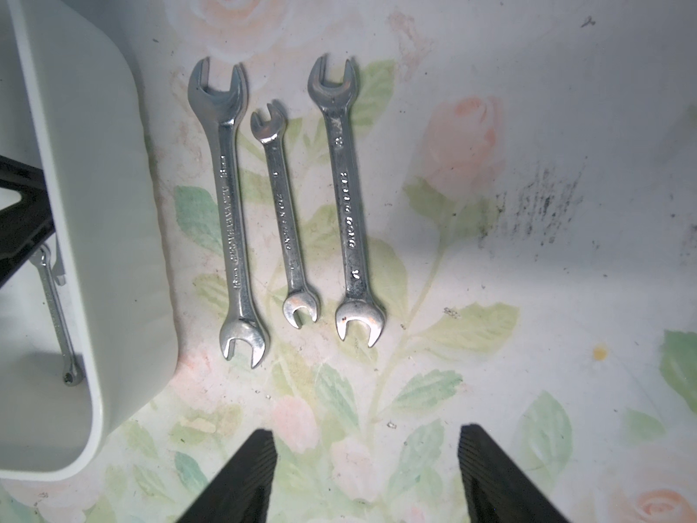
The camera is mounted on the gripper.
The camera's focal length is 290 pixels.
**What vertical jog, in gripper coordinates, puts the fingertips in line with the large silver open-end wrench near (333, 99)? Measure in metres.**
0.093 metres up

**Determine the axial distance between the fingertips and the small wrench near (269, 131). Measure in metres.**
0.121 metres

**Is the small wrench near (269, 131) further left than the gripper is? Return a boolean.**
true

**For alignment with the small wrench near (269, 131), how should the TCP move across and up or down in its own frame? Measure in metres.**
0.052 metres left / 0.078 metres up

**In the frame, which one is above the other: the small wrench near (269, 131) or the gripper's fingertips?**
the small wrench near (269, 131)

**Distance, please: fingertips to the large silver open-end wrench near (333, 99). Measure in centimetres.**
15.4 centimetres

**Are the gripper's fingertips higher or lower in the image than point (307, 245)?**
lower

